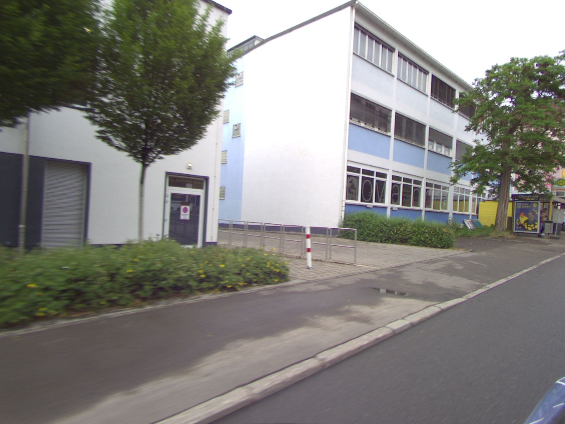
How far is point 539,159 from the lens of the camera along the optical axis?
60.7ft

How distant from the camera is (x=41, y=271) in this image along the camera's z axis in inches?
164

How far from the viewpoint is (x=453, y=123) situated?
24505 millimetres

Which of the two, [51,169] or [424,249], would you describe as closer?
[51,169]

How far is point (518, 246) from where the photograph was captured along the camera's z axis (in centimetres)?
1433

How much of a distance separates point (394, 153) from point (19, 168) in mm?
16912

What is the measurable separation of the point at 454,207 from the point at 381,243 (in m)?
19.8

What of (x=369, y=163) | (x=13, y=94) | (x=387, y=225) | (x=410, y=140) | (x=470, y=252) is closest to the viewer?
(x=13, y=94)

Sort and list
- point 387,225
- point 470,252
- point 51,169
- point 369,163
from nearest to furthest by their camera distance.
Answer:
point 51,169, point 470,252, point 387,225, point 369,163

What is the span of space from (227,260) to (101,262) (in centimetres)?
203

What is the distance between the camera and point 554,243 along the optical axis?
53.9 ft

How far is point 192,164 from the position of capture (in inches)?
503

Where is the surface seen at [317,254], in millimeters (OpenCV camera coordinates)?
(1061, 1248, 10593)

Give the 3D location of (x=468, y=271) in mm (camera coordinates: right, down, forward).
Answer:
(4384, 1355, 8248)

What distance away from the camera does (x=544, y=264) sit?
32.7ft

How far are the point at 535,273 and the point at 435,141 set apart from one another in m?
16.1

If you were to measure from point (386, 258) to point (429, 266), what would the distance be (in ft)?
4.25

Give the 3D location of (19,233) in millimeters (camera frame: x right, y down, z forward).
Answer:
(-7028, 552, 9445)

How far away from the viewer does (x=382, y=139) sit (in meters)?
18.7

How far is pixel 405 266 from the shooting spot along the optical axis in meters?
8.57

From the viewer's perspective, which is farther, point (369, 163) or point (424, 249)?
point (369, 163)

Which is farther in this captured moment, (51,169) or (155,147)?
(51,169)

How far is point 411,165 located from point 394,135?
2.48 m
